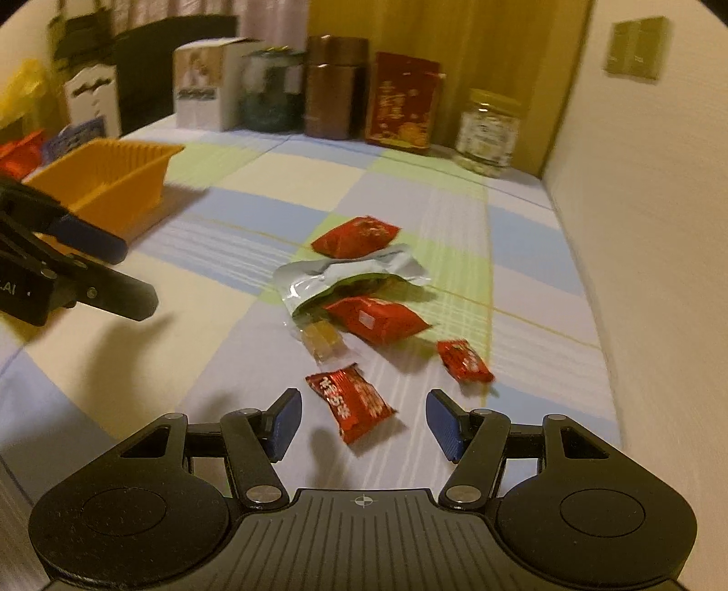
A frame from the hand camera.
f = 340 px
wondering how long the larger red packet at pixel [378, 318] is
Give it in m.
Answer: approximately 0.066 metres
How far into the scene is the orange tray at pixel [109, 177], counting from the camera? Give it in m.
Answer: approximately 0.365 metres
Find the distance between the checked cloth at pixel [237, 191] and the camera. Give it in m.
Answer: approximately 0.377 metres
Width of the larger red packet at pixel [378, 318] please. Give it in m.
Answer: approximately 0.029 metres
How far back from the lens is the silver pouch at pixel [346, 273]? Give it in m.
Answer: approximately 0.245 metres
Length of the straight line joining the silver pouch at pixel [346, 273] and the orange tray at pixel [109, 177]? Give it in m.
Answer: approximately 0.413 metres
